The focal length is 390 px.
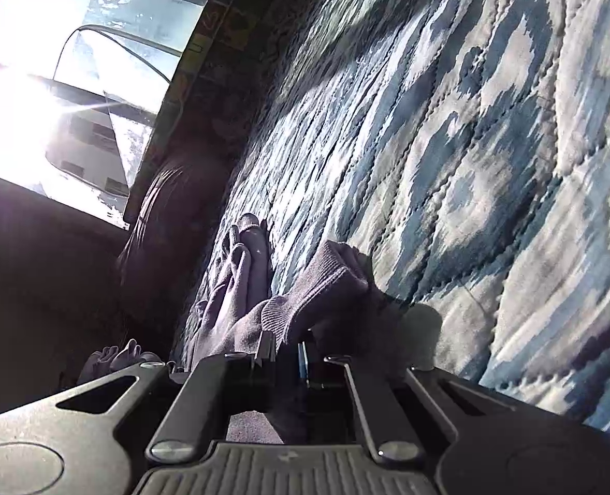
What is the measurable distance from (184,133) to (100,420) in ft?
6.057

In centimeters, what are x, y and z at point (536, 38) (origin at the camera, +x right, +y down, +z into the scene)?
(8.7, -7.7, 10.9)

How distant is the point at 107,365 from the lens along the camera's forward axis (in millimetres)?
637

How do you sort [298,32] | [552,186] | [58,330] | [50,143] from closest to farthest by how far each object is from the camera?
[552,186] < [298,32] < [50,143] < [58,330]

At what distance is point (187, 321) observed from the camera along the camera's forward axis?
3.304ft

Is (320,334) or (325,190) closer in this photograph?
(320,334)

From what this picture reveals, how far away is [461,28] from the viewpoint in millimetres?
166

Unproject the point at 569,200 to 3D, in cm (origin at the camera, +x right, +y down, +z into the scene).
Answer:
(7.1, -1.3, 8.5)

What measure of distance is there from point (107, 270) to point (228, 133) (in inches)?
43.75

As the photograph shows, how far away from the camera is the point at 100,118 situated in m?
1.716

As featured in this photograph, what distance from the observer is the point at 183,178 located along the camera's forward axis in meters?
1.387

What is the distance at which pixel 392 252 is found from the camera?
162 mm

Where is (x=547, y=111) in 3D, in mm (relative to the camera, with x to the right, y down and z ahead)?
(78, -43, 100)

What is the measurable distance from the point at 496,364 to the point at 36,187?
241.8 cm

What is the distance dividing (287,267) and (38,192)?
2.207m

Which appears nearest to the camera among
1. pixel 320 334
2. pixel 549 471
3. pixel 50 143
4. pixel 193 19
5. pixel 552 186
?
pixel 549 471

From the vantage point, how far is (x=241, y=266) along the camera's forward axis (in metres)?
0.358

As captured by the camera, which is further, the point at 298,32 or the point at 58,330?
the point at 58,330

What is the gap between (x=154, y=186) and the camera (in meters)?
1.545

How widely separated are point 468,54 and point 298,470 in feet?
0.584

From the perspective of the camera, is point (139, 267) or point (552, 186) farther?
point (139, 267)

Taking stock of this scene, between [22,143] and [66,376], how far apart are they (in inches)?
54.03

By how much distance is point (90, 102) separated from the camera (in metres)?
1.679
